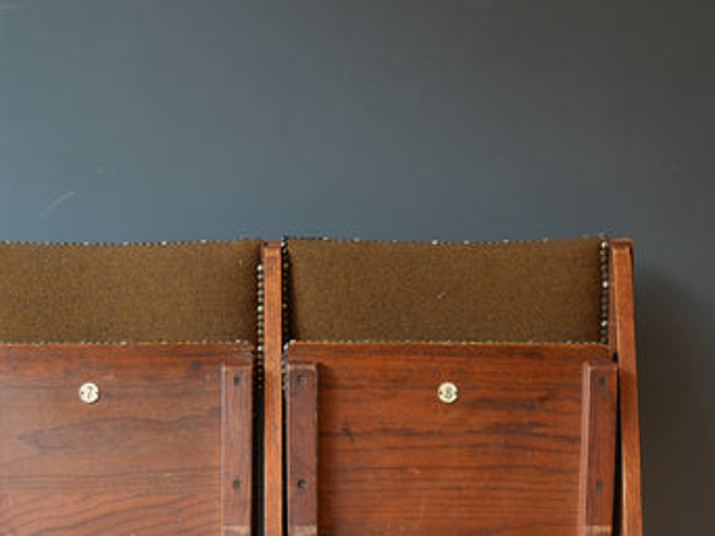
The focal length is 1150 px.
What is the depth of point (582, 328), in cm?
154.4
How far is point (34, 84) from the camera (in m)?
1.803
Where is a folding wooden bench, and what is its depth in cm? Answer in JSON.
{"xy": [344, 503], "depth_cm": 144.5}
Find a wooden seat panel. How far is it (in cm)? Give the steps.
Location: (442, 464)
Endpoints: (292, 451), (609, 472)
Size in the image = √((609 − 292)² + (472 − 451)²) = 318 px
Real size ≈ 39.9 cm
Depth = focal length × real size ÷ size in the image = 1150 × 39.9 ÷ 318 = 144.3 cm
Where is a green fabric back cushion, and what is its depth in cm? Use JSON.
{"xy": [99, 290], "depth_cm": 153.3}
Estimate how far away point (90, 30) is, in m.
1.802
